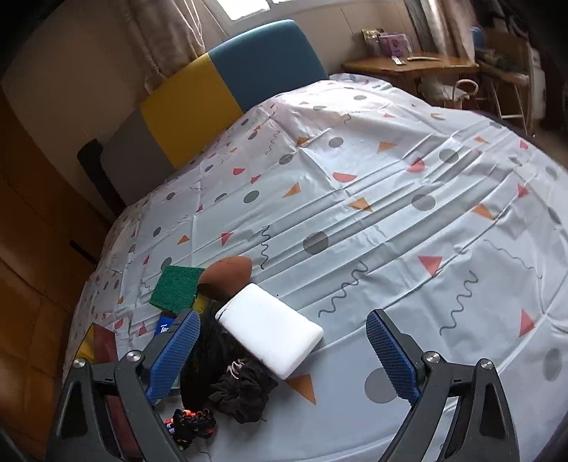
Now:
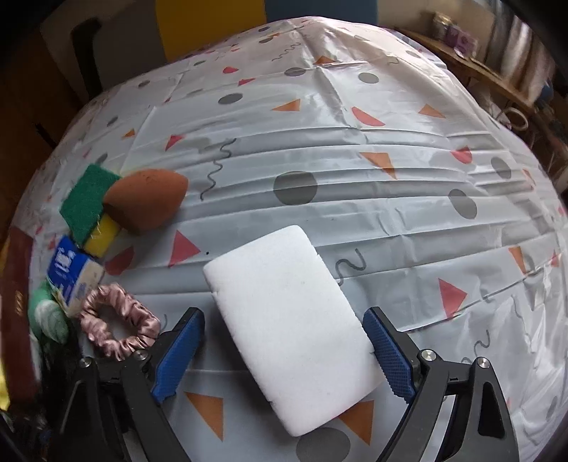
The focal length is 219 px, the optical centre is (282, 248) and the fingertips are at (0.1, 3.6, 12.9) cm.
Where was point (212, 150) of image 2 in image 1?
[256, 237]
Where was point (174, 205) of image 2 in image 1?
[248, 275]
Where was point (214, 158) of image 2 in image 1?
[260, 242]
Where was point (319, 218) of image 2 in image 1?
[334, 254]
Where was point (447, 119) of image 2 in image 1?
[398, 145]
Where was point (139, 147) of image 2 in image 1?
[199, 248]
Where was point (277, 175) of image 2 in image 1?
[302, 239]
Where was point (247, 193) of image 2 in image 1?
[289, 256]
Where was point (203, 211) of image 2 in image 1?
[267, 274]
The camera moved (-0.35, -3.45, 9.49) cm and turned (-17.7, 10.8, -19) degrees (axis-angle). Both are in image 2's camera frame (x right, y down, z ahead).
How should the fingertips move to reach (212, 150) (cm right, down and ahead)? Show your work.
Match in image 1: (256, 237)
Lens distortion: too large to triangulate
Depth ≈ 17.6 cm
Right of the camera ≈ -6.3 cm
Down from the camera ≈ -8.8 cm
Offset = (right, down, depth) − fingertips = (-6.3, -8.8, 17.6) − (0.1, 3.6, 12.9) = (-6.4, -12.4, 4.7) cm
Is that point where the fingertips would close? no
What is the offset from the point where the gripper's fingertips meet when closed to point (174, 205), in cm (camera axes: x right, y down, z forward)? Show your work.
Match in image 1: (248, 275)
Lens distortion: too large to triangulate
Depth ≈ 14.1 cm
Right of the camera ≈ -7.7 cm
Down from the camera ≈ -3.1 cm
Offset = (right, down, depth) − fingertips = (-7.7, -3.1, 14.1) − (0.1, 3.6, 12.9) = (-7.8, -6.7, 1.2) cm
Is that point where the fingertips would close? no
